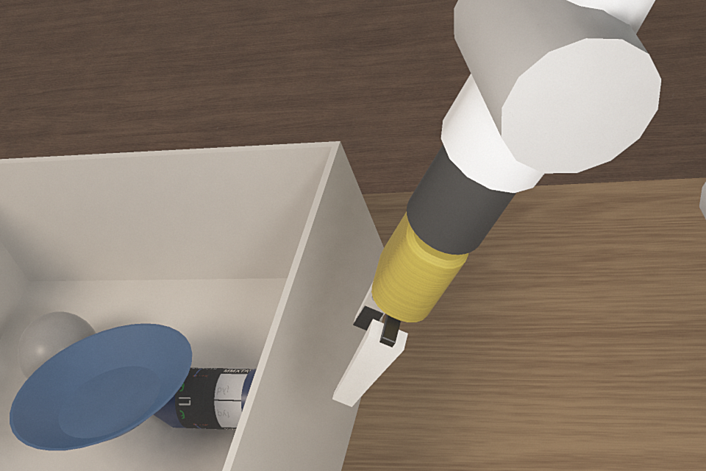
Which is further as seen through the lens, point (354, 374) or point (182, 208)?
point (182, 208)

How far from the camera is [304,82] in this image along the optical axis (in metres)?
2.857

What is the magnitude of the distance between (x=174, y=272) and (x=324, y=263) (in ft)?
0.880

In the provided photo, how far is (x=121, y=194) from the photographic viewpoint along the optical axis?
3.953 ft

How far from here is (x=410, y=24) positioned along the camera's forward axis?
2.886 m

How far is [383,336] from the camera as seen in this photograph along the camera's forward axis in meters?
0.772

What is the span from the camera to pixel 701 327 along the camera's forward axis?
3.511 ft

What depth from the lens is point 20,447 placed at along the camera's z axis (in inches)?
47.09

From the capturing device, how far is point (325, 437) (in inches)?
41.31

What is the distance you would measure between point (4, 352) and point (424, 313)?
0.641 metres

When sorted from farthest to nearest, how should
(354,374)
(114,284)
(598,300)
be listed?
(114,284) → (598,300) → (354,374)

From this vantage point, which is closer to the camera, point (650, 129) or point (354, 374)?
point (354, 374)

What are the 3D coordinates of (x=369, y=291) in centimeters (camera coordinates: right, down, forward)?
(1.1, 3.7, 86.1)

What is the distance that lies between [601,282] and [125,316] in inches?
17.95

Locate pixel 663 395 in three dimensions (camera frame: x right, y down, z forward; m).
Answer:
(0.244, 0.126, 1.037)

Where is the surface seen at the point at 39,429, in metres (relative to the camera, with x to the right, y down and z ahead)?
(-0.261, 0.161, 1.099)

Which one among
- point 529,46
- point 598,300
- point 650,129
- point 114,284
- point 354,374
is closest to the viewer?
point 529,46

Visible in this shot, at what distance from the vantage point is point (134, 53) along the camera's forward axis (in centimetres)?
312.6

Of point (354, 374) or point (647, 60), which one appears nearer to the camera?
point (647, 60)

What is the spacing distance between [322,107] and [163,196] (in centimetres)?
160.9

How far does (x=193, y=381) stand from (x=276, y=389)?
0.171 m

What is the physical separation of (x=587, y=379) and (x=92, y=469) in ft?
1.427

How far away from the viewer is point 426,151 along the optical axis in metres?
2.591
